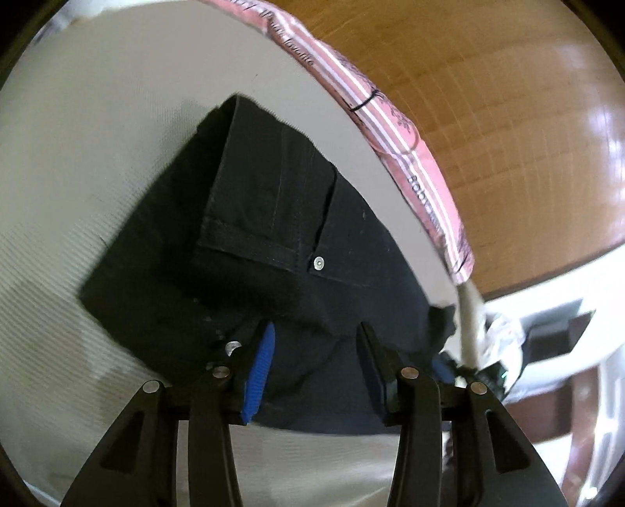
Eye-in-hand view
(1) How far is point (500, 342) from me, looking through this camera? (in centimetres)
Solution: 98.4 centimetres
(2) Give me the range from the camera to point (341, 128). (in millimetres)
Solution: 363 millimetres
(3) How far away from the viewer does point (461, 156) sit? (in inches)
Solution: 21.7 inches
